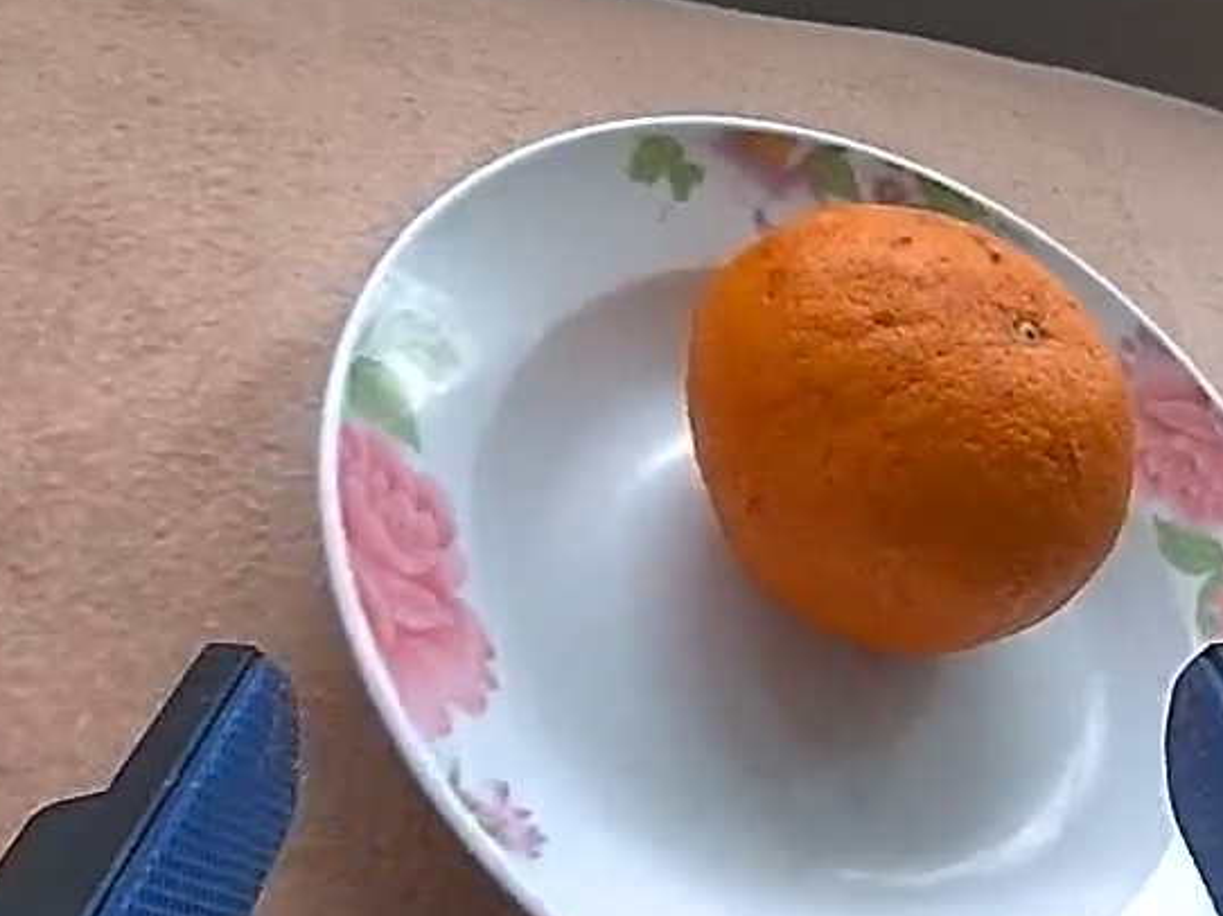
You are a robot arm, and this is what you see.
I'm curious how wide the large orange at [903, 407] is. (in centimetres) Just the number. 6.7
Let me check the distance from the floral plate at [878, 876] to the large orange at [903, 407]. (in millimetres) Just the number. 72
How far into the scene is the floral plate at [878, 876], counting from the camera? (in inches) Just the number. 7.7
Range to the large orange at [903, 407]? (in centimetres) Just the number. 19.5
